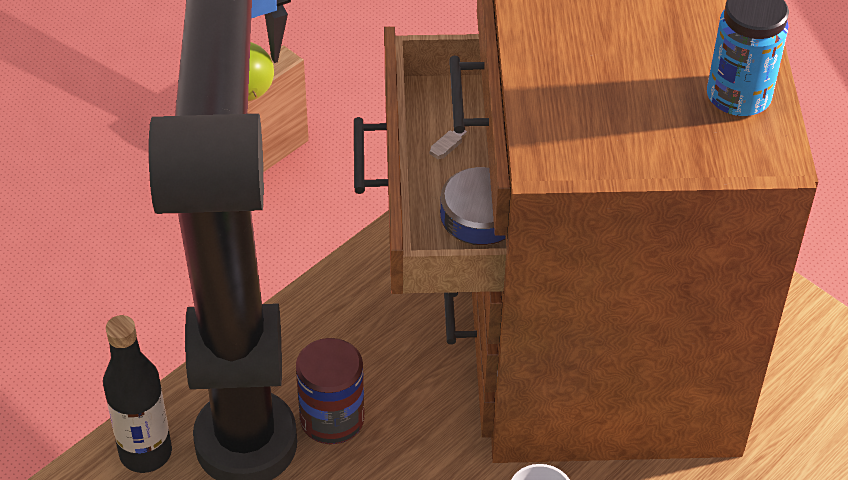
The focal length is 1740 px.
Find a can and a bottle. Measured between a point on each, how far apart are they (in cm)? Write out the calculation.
Can: pixel (330, 390), depth ≈ 189.7 cm
Bottle: pixel (135, 401), depth ≈ 184.8 cm
Gap in the image plane ≈ 20.4 cm
Depth gap = 189.7 - 184.8 = 4.9 cm
Straight-line distance = √(gap in the image plane² + depth gap²) = √(20.4² + 4.9²) = 21.0 cm
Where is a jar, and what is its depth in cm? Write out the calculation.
Pixel: (747, 55)
Edge pixels: (714, 49), (780, 61)
Size in pixels = √((780 - 714)² + (61 - 49)²) = 67 px
Physical size ≈ 6.3 cm
Distance = focal length · physical size / size in pixels = 1740 · 6.3 / 67 = 163.6 cm
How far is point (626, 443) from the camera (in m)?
1.945
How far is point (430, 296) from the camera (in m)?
2.118
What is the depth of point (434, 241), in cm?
180.5
